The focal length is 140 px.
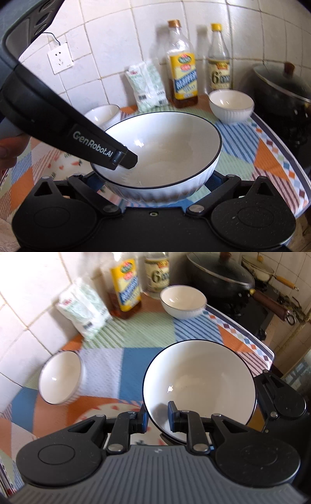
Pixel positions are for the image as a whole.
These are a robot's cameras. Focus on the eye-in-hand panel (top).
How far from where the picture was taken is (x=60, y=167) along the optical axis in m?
0.26

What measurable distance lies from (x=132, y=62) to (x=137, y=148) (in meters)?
0.35

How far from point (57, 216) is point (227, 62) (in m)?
0.46

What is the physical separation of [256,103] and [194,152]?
392mm

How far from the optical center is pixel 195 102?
0.44 m

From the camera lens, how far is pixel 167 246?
3.8cm

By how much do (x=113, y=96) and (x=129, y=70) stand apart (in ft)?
0.39

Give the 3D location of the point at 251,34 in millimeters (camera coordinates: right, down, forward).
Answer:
(349, -357, 337)

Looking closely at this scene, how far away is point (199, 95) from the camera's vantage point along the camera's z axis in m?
0.49

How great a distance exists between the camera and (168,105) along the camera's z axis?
46.0 cm

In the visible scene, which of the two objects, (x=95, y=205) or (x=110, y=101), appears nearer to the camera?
(x=95, y=205)

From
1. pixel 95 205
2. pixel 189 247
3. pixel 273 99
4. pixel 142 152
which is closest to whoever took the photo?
pixel 189 247

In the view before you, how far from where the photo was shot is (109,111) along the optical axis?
0.41 meters

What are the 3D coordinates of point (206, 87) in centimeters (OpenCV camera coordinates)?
(18.3, -16.5, 47.3)

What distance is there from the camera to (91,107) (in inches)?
19.78

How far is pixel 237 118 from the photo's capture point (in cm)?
29.2

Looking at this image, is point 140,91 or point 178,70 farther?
point 140,91

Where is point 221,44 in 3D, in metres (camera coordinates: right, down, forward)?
(0.194, -0.257, 0.326)

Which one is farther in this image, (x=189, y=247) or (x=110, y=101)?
(x=110, y=101)

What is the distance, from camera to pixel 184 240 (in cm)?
4.0

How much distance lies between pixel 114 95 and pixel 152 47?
0.21 metres

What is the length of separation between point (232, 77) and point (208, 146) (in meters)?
0.46

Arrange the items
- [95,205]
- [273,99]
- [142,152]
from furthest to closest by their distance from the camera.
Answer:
[273,99]
[142,152]
[95,205]
